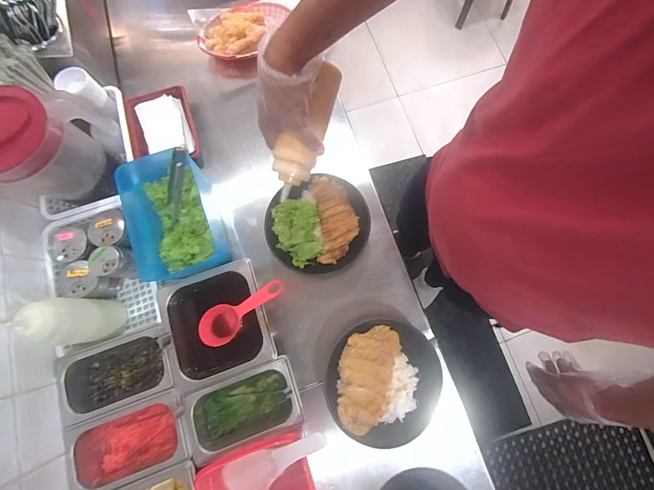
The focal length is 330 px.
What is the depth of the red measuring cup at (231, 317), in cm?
55.8
